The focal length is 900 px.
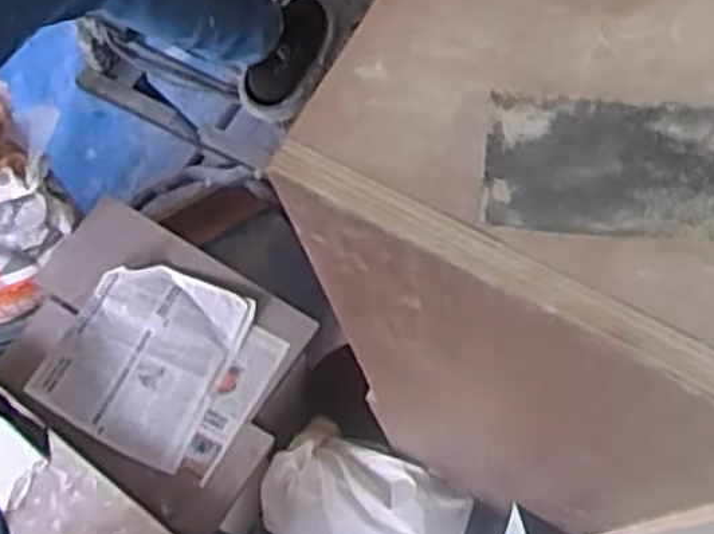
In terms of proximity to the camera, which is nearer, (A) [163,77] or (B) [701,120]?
(B) [701,120]

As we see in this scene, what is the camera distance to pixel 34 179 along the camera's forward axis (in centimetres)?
152.0

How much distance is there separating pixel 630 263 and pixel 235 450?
1159mm

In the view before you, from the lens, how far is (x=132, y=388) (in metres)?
1.504

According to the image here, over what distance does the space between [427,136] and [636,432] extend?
0.240 m

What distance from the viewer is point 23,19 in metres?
0.729

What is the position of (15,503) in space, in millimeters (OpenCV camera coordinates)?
(-503, 351, 1385)

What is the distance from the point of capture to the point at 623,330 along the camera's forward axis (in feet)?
1.345

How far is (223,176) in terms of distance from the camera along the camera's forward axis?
170.5 cm

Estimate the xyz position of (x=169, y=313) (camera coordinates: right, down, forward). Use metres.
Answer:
(-0.313, 0.078, 1.555)

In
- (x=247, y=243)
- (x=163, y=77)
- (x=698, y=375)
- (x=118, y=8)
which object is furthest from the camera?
(x=247, y=243)

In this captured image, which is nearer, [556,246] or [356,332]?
[556,246]

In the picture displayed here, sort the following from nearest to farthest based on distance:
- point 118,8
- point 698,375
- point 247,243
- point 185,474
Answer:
point 698,375, point 118,8, point 185,474, point 247,243

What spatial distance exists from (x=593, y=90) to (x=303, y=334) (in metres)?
1.127

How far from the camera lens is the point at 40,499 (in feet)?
4.522

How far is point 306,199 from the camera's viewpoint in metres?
0.469

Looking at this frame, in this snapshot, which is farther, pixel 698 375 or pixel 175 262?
pixel 175 262

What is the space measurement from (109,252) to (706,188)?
1.331 m

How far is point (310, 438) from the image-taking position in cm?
158.4

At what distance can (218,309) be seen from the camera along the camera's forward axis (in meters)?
1.546

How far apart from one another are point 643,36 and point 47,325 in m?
1.296

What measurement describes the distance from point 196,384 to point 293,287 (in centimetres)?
46.9

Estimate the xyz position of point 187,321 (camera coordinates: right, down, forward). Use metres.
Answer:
(-0.284, 0.092, 1.553)
